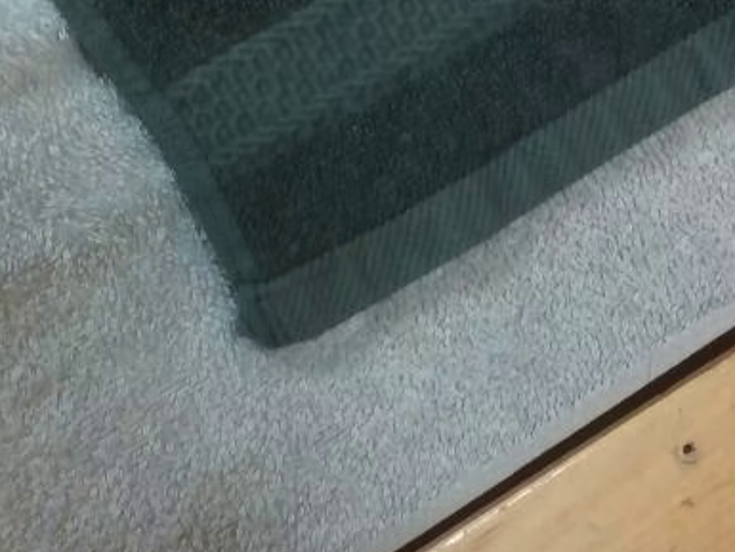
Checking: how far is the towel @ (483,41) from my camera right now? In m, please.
roughly 0.304 m
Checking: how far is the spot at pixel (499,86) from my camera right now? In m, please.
roughly 0.306 m
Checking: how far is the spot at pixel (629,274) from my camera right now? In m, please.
roughly 0.318 m
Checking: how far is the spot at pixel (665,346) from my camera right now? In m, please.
roughly 0.322 m
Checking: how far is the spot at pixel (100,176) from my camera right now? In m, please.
roughly 0.288 m
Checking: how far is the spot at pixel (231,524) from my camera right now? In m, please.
roughly 0.300 m
